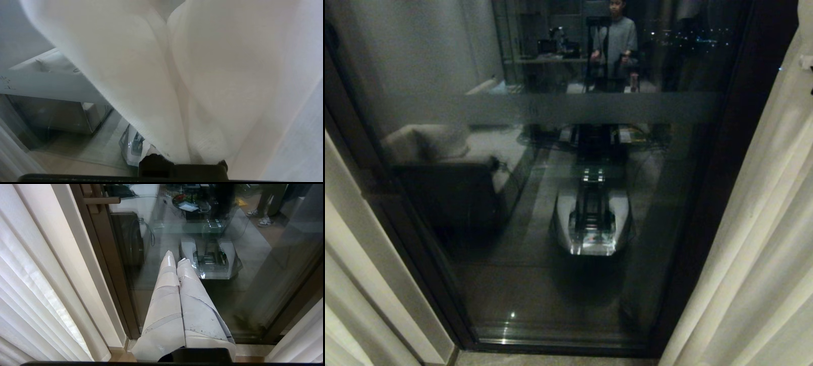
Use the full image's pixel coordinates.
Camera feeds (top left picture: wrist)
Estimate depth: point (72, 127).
Approximately 1.60 m.

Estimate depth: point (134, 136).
Approximately 1.47 m.

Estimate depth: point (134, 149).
Approximately 1.38 m.

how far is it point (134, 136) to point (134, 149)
Approximately 0.12 m.

